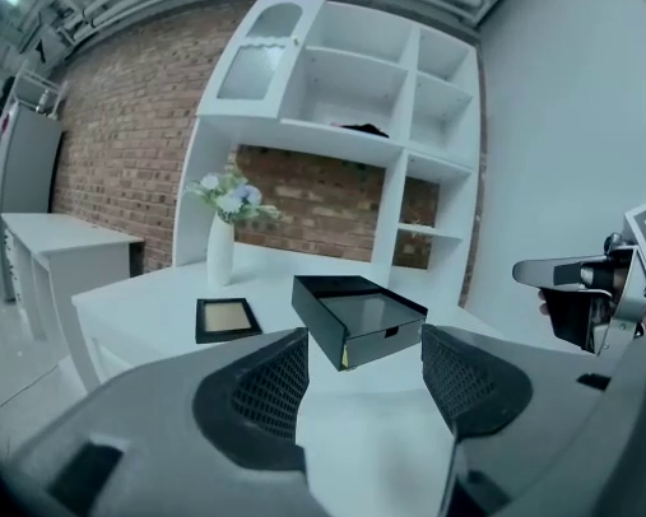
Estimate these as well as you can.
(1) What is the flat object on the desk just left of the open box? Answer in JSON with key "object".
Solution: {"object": "black picture frame"}
(2) I'd like to know the distance between the black drawer box seen at (358, 313) and pixel (250, 238). I need it in meters. Round it.
Solution: approx. 0.69 m
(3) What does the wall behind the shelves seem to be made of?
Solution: Brick
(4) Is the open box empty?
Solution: Yes, it looks empty.
